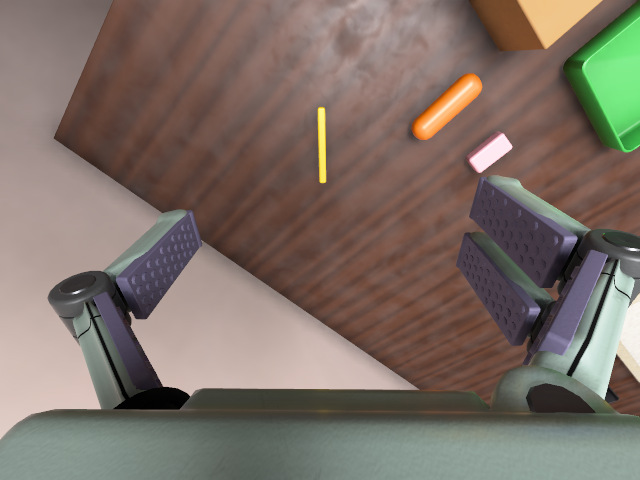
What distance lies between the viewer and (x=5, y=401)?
21.9 cm

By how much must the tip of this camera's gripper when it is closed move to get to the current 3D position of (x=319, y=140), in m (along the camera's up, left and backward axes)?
(0.125, 0.005, -0.251)

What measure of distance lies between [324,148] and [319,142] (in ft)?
0.034

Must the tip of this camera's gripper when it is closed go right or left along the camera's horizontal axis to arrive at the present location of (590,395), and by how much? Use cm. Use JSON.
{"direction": "right", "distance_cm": 3.3}

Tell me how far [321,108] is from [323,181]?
0.095 meters

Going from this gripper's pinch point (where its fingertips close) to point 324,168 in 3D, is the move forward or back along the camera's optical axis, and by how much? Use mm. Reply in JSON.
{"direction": "forward", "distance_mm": 271}

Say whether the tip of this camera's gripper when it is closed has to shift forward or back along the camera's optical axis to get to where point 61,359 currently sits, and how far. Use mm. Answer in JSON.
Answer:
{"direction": "forward", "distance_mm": 127}

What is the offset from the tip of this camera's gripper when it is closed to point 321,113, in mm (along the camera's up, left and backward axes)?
(153, 3, -233)

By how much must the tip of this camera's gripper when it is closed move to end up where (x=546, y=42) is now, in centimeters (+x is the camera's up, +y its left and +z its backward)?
(17.1, -19.9, -12.9)

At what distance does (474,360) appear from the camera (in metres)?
0.629

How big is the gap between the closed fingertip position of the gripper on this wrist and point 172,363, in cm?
29.6

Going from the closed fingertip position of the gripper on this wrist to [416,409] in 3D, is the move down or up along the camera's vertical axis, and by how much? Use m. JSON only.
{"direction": "down", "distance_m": 0.030}

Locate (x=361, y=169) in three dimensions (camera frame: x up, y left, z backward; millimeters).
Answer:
(101, -59, -411)

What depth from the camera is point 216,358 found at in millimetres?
365

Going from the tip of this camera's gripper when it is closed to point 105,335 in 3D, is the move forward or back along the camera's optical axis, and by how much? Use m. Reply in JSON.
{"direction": "back", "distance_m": 0.062}

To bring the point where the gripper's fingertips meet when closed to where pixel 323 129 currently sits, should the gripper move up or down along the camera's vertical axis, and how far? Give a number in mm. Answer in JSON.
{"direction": "up", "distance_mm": 137}

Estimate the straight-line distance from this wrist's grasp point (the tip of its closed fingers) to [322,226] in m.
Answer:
0.331

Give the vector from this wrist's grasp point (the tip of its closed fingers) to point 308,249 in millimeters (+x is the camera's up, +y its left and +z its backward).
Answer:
(-23, 24, -355)

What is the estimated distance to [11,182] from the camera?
322 mm
